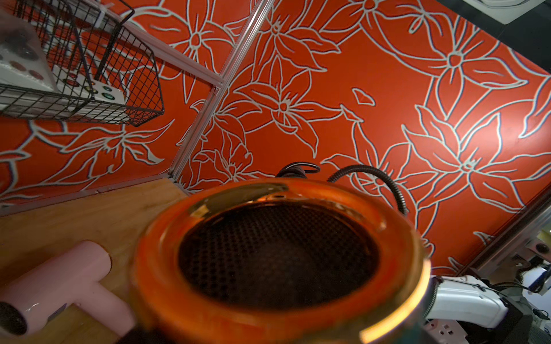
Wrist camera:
What's the range from the camera to pixel (119,250)? No need to be exact. Say it as you would aloud. Seventeen inches.
Compute the norm of the vector from pixel (398,103) to pixel (476,187). No need to be exact. Say it as you would aloud. Thirteen inches.
Give me the range from the camera to pixel (430,306). No need to be exact. Say it as you would aloud. Thirteen inches.
What's the camera-distance offset of pixel (398,103) beyond pixel (85,24)? No need to be exact. Say it as you would aloud. Twelve inches.
Quick one: depth of pixel (297,112)? No need to be exact. Say it as you would aloud. Twenty-seven inches.
what's the real distance pixel (119,250) to pixel (297,112)
No need to be exact. Say it as you would aloud. Twenty-four inches.
How far is pixel (476,187) from me, looking through this camera? No need to be exact. Say it as you would aloud. Twenty-three inches.
